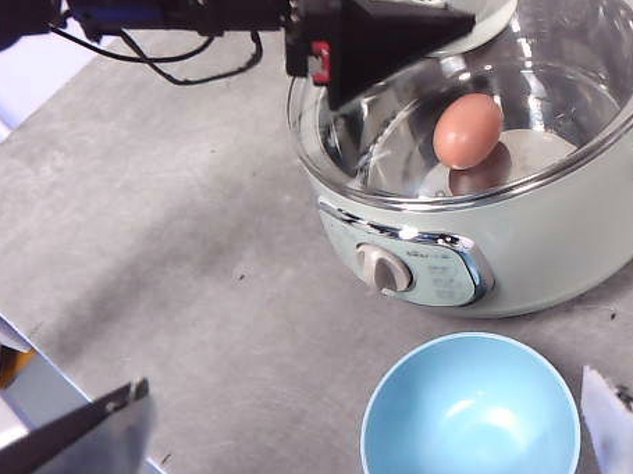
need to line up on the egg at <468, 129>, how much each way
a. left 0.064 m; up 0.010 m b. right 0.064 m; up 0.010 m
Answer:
b.
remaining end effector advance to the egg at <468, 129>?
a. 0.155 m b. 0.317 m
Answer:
b.
